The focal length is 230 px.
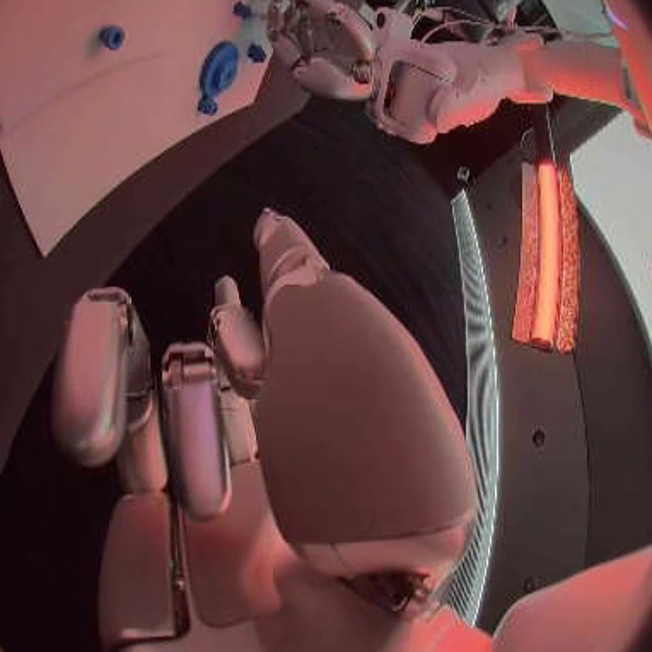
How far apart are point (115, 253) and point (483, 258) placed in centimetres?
240.7

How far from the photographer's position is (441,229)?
1.994 metres

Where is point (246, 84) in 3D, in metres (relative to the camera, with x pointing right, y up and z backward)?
(-0.115, 0.310, -0.274)

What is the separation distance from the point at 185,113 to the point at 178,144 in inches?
1.97

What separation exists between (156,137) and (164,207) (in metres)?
0.137

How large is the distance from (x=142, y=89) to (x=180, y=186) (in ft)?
0.658

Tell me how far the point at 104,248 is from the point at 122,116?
145 millimetres

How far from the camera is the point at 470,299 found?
173.6 cm

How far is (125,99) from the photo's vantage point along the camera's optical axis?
10.7 cm

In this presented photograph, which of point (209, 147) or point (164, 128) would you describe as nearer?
point (164, 128)

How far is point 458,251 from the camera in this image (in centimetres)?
212.0

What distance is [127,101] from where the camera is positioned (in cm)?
11.0

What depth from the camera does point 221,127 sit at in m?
0.304

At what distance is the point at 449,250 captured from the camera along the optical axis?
77.25 inches

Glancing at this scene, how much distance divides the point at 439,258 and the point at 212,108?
1882mm

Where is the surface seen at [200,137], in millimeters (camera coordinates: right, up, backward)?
(-184, 233, -272)

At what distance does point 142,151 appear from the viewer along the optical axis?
167 millimetres

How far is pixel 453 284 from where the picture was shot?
1773mm

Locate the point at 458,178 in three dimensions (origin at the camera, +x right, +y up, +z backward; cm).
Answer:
(180.1, 153.4, -259.2)
